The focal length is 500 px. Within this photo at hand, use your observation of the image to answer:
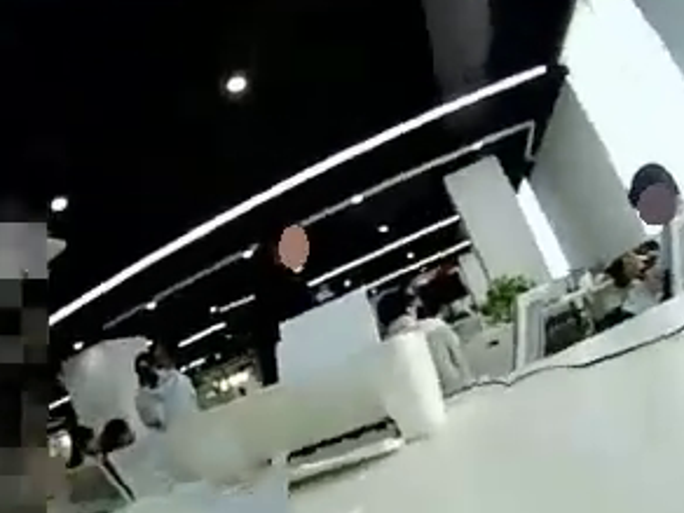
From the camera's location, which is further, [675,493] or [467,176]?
[467,176]

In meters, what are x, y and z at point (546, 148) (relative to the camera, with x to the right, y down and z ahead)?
(2.555, -1.382, 5.683)

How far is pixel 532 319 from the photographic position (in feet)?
4.055

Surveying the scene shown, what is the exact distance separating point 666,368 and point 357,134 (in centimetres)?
414.0

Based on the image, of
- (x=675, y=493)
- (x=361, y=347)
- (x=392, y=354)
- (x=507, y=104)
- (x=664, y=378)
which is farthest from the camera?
(x=507, y=104)

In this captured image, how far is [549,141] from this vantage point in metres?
5.478

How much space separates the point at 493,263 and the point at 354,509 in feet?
17.413

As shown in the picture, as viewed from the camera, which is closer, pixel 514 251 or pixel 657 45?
pixel 657 45

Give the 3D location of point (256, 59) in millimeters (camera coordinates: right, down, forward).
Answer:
(-517, -1274, 2956)

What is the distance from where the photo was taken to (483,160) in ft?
18.626

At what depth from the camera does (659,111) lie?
2.789 m

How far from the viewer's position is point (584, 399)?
0.476 m

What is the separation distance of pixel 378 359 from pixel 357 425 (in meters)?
0.127

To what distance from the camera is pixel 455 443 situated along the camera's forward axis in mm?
544

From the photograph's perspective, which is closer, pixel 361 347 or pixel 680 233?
pixel 361 347

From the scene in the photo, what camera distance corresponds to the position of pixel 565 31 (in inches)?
141.85

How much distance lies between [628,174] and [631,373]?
13.044ft

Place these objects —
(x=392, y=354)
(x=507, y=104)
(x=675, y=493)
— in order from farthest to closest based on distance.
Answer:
(x=507, y=104) → (x=392, y=354) → (x=675, y=493)

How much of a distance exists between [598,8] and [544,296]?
283.6cm

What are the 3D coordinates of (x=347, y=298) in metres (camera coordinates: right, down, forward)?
(0.013, 0.089, 1.043)

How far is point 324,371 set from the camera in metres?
0.703

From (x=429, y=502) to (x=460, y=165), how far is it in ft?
18.737

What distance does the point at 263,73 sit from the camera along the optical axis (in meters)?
3.117
